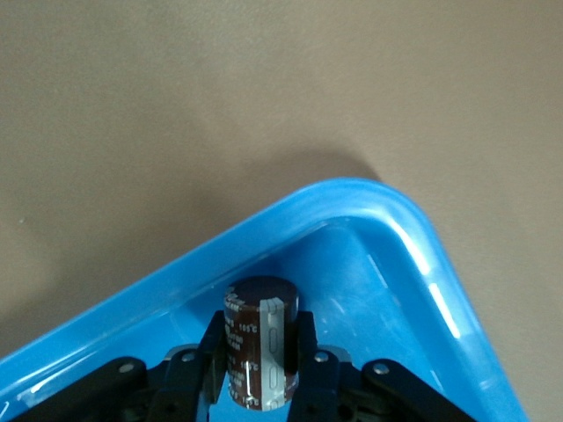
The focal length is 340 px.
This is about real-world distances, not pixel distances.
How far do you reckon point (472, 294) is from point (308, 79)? 12.7cm
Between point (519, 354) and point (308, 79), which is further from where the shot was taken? point (519, 354)
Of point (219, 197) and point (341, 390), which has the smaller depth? point (341, 390)
